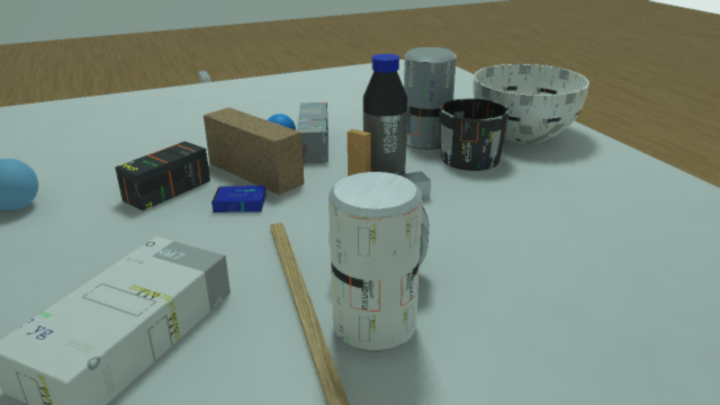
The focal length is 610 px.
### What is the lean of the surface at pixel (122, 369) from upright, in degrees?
0

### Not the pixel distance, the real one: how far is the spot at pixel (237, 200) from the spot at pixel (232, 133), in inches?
4.0

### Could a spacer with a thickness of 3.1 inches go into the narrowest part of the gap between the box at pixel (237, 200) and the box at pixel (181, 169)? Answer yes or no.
no

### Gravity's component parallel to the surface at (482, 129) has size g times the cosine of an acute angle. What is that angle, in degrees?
2

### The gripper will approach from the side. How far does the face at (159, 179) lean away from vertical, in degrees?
0

